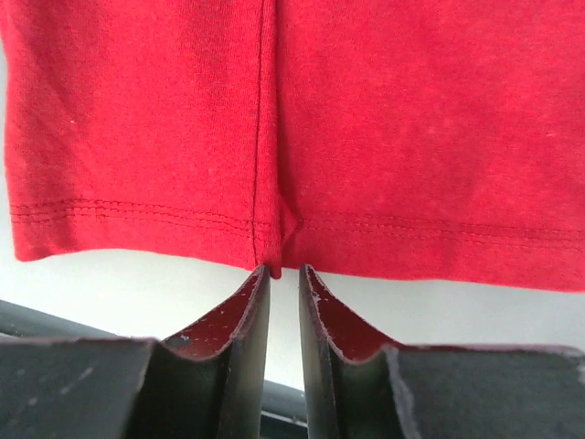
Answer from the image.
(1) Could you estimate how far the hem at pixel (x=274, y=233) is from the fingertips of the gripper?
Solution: 1.6 centimetres
